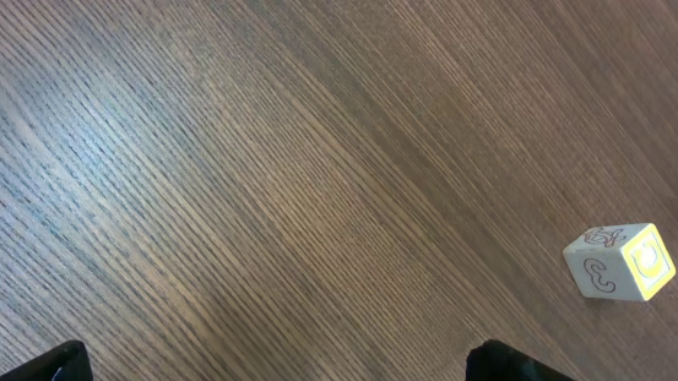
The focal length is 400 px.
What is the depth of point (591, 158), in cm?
24.2
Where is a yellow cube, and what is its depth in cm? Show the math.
Location: (619, 261)
Edges: (615, 226), (622, 299)
Apparent size = √((622 - 615)² + (299 - 226)²) = 73 px
Real size ≈ 3.8 cm
Depth = focal length × real size / apparent size = 400 × 3.8 / 73 = 20.8 cm
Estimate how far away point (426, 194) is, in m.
0.201
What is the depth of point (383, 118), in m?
0.199
